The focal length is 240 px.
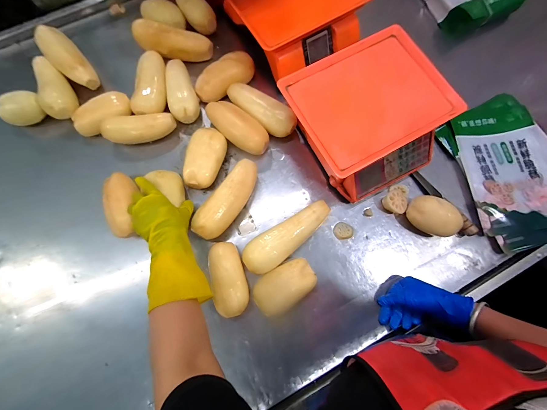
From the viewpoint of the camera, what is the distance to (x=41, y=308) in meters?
0.494

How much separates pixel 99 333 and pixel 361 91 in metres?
0.700

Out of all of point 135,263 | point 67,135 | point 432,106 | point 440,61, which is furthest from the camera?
point 440,61

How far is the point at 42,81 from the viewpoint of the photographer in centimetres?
53.2

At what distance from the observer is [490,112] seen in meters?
0.566

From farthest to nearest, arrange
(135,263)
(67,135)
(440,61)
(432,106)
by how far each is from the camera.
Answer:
(440,61) > (67,135) > (135,263) > (432,106)

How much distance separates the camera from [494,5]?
570 mm

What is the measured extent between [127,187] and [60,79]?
311mm

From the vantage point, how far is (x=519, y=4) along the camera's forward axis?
0.582m

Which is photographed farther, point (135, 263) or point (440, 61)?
point (440, 61)

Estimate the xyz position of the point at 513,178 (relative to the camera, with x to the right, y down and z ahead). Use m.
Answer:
(0.532, -0.058, 0.521)

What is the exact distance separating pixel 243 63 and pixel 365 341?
662 millimetres

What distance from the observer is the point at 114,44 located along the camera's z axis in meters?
0.633

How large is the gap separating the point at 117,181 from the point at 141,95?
0.674 ft

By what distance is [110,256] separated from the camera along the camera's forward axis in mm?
513

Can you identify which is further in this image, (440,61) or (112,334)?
(440,61)

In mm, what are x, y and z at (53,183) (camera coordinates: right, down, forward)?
(-486, -47, 530)

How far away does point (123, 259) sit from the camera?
0.512 m

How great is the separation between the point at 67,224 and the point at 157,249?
290 mm

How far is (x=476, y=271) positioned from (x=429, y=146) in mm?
283

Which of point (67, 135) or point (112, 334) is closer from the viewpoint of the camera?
point (112, 334)

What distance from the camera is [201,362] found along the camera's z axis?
0.307 metres

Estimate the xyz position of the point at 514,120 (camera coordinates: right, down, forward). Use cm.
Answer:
(55.0, -19.4, 53.6)
